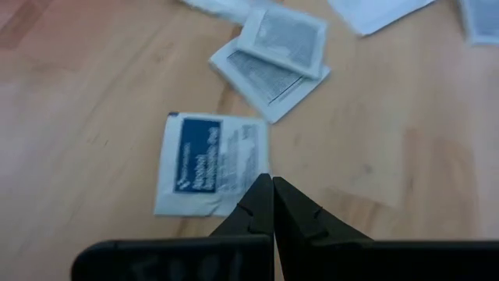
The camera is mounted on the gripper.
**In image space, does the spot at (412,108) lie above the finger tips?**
Yes.

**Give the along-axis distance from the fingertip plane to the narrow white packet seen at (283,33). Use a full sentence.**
Projected onto the approach axis, the distance from the fingertips to the narrow white packet seen at (283,33) comes to 6.9 centimetres.

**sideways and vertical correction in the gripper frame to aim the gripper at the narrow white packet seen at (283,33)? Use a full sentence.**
Aligning the claw with the narrow white packet seen at (283,33) in the end effector's frame takes 0.9 centimetres right and 6.5 centimetres up.

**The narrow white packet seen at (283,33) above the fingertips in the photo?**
Yes.

